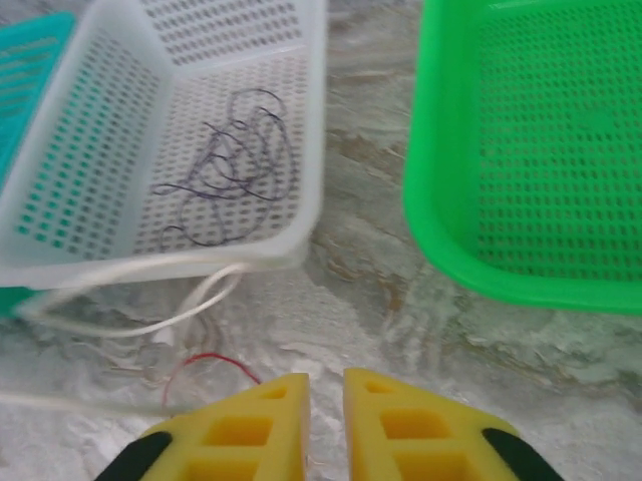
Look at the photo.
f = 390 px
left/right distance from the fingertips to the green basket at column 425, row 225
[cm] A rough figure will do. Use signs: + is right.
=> +6
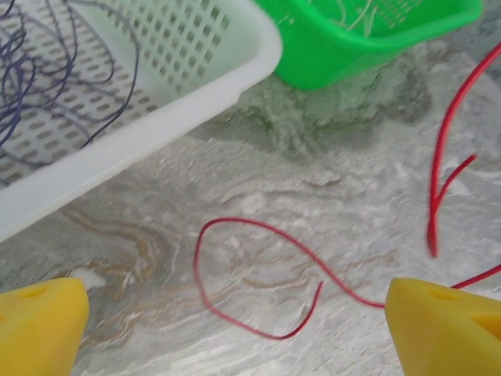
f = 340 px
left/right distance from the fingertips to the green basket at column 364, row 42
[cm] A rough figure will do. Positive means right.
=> +10
